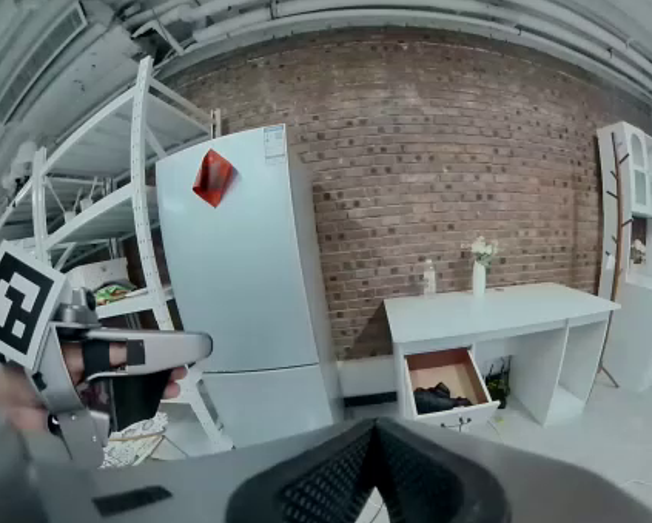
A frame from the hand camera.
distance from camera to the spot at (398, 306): 3.8 ft.
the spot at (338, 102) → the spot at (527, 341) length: 5.8 ft.
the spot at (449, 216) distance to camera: 4.1 ft.
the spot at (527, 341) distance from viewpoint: 3.2 ft.
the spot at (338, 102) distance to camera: 4.2 ft.
